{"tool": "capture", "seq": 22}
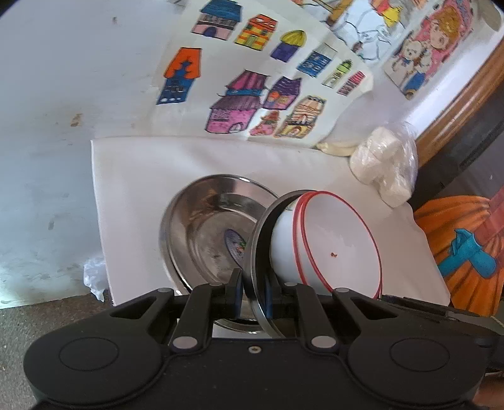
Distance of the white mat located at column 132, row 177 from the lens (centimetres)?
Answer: 23.7
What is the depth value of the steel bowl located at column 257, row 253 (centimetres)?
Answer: 13.2
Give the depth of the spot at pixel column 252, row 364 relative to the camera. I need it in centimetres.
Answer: 4.9
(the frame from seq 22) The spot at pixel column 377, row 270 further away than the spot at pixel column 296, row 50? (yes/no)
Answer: no
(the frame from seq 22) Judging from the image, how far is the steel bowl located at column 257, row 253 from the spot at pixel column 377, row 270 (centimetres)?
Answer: 10.2
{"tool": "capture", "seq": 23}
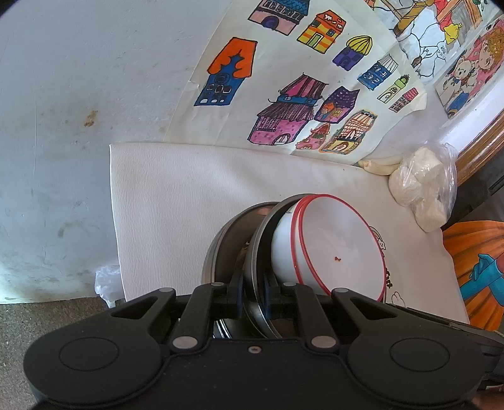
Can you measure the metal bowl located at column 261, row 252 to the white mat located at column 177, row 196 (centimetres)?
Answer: 11.1
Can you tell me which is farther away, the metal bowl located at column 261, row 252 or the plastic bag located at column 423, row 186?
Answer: plastic bag
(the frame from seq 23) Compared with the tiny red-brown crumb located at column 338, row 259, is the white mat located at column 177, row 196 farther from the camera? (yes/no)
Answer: yes
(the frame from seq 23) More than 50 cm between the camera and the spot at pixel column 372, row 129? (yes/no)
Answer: no
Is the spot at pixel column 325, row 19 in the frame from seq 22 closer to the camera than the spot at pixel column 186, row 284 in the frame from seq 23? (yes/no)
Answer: no
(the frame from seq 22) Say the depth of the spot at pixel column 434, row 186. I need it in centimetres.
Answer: 71.7
